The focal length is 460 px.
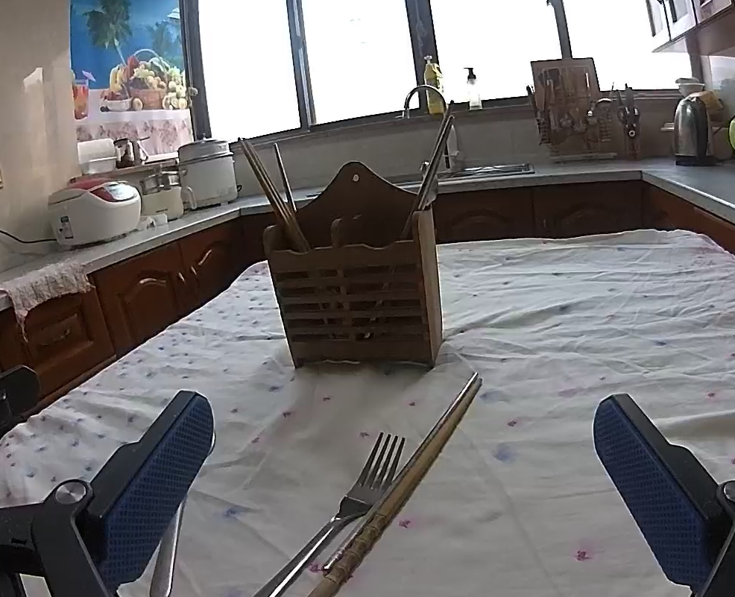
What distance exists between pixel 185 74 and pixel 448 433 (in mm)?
2641

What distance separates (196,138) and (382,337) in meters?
2.423

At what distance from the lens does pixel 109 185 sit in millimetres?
1360

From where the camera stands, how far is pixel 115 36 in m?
1.730

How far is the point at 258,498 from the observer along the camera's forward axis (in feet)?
0.893

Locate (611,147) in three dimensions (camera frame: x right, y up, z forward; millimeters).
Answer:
(939, 570, 1522)

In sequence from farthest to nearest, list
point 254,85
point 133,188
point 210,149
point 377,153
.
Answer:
point 254,85
point 377,153
point 210,149
point 133,188

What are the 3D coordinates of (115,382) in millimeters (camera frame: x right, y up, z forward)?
(-285, -100, 459)

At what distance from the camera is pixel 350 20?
2008 millimetres

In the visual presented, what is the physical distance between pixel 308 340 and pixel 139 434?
187mm

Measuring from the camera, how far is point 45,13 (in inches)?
48.32

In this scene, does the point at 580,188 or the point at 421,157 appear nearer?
the point at 580,188

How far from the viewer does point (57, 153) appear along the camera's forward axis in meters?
1.424

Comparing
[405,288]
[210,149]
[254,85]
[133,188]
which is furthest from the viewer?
[254,85]

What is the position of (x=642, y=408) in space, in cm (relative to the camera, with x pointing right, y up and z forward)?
(19.5, -8.3, 28.0)

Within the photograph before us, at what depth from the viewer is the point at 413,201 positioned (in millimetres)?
426

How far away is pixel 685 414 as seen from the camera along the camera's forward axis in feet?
0.846

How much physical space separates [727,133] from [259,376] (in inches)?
68.25

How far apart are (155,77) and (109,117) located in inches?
16.58

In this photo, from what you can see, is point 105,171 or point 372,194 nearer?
point 372,194

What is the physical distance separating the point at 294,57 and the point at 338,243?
2.148 meters

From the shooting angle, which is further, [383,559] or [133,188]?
[133,188]

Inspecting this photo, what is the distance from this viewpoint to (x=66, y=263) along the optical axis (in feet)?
3.342
